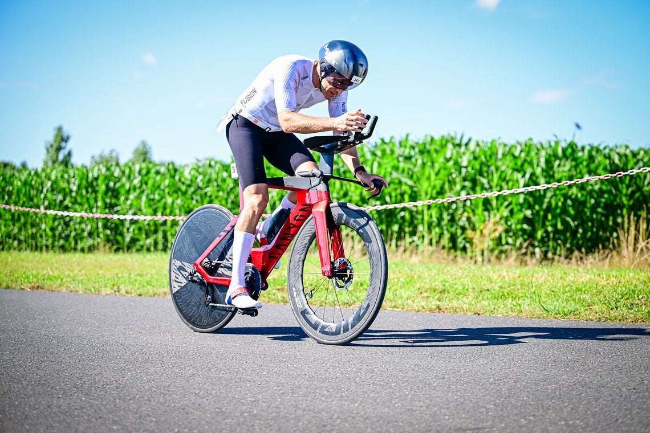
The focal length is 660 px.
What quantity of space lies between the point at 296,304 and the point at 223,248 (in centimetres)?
89

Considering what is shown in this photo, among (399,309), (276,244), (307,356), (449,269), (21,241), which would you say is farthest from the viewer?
(21,241)

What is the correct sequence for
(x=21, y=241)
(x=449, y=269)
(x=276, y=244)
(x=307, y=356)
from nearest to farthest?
(x=307, y=356) < (x=276, y=244) < (x=449, y=269) < (x=21, y=241)

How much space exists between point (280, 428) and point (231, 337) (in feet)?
8.43

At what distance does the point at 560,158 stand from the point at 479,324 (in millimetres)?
8405

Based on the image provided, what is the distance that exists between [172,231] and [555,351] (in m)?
14.9

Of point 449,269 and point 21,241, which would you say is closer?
point 449,269

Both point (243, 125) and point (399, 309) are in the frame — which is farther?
point (399, 309)

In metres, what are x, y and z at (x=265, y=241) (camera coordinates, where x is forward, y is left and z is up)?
(5.51, 0.49, -0.21)

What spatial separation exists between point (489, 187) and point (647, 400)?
34.3ft

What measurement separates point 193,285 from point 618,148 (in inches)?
432

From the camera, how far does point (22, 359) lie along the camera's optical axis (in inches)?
180

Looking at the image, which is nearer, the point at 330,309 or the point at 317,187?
the point at 317,187

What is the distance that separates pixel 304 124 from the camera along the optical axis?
4.82 m

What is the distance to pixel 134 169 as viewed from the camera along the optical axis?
66.2 ft

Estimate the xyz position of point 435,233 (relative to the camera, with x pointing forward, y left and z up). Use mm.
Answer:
(13602, -2283, -360)

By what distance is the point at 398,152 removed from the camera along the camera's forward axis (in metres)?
15.0

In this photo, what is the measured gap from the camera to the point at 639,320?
6.04 m

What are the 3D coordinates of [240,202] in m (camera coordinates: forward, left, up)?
(5.49, 0.70, 0.12)

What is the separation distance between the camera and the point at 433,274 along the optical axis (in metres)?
9.76

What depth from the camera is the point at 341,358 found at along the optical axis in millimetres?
4527

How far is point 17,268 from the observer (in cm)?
1263

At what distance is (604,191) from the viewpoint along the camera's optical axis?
12.9 metres
